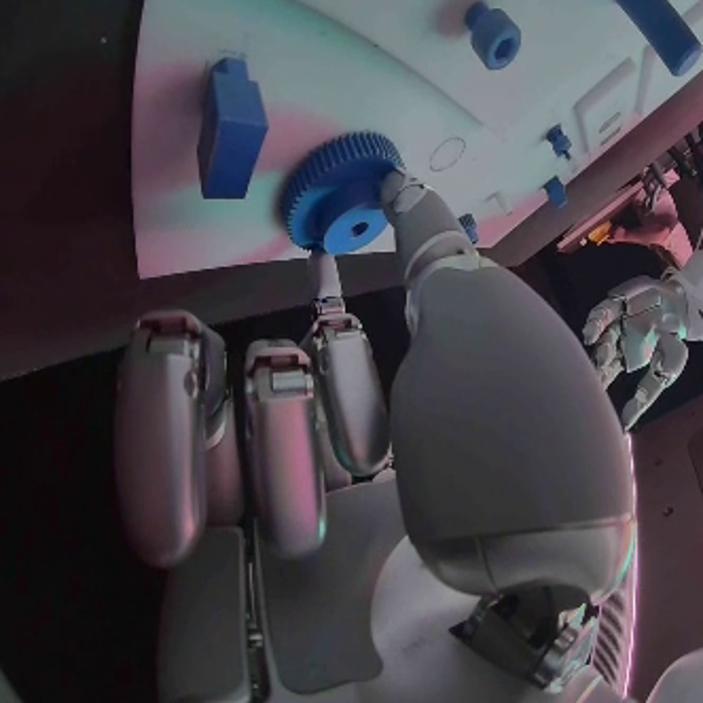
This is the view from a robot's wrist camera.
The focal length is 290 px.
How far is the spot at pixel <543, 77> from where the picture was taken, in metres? 0.086
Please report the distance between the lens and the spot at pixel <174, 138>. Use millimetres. 71
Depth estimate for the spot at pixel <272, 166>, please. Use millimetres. 100
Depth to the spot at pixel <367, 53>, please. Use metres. 0.071
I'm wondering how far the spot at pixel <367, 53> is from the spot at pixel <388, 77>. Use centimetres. 1.3
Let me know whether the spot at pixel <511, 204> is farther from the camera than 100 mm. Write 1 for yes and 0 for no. 1
